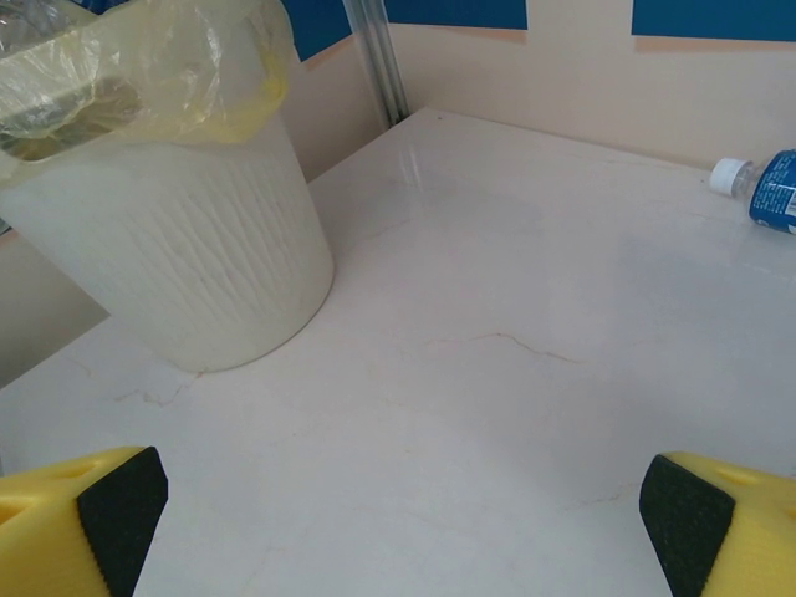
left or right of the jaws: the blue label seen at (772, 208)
right
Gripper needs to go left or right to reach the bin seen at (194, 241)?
left
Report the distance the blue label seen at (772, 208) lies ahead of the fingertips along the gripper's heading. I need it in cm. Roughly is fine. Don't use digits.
thirty-two centimetres
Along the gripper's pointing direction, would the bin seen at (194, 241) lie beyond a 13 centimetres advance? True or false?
true
